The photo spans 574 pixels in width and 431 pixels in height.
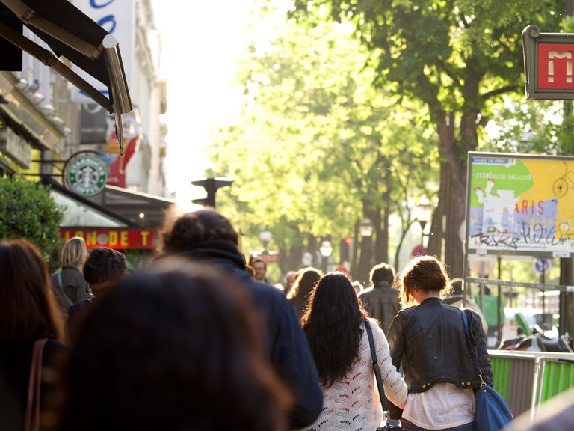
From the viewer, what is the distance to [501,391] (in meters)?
10.8

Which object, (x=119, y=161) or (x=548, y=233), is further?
(x=119, y=161)

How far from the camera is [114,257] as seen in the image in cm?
660

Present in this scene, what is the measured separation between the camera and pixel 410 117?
33.8m

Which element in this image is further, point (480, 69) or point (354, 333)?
point (480, 69)

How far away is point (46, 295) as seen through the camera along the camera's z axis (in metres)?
3.94

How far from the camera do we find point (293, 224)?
59894mm

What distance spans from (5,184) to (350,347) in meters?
8.82

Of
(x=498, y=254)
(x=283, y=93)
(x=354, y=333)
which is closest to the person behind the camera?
(x=354, y=333)

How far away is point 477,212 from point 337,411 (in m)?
6.31

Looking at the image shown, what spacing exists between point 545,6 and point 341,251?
128 ft

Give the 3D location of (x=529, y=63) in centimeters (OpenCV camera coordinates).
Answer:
(161, -101, 817)

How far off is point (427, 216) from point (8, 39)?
2847cm

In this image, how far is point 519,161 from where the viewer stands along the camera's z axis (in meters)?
12.4

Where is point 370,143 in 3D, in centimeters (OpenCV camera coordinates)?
(266, -231, 3947)

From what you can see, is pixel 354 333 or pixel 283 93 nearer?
pixel 354 333

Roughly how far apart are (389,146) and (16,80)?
14481 mm

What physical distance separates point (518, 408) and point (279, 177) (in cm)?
3138

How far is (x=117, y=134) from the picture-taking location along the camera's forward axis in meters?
8.59

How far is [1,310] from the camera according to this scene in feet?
12.6

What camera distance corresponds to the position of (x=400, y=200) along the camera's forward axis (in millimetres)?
45113

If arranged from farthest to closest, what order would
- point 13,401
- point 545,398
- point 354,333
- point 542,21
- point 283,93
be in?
point 283,93 > point 542,21 > point 545,398 > point 354,333 > point 13,401

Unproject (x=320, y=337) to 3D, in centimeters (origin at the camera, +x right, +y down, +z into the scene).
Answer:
(18, 66, 672)
